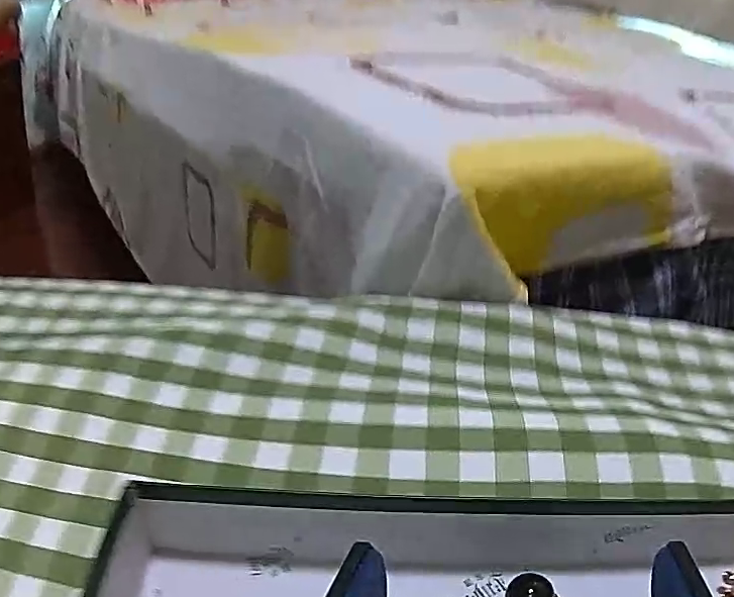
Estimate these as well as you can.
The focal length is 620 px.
(1) How far away from the viewer does the spot at column 186, row 426 sit?
(1) 269mm
(2) 415mm
(3) 640mm
Solution: (1)
(2) Can you tell how far the spot at column 26, row 228 is from the camera?
(1) 3321mm
(2) 6781mm
(3) 13844mm
(4) 1627mm
Solution: (4)
(3) For the spot at column 467, row 581 and the spot at column 725, row 139, which is farther from the camera?
(1) the spot at column 725, row 139
(2) the spot at column 467, row 581
Solution: (1)
(4) I'd like the distance from the camera to the spot at column 670, row 429.
(1) 256mm
(2) 120mm
Solution: (1)
(5) I need the depth offset of the spot at column 300, row 276 relative to the spot at column 662, row 519, please.
(1) 186mm
(2) 102mm
(3) 618mm
(4) 339mm
Solution: (4)
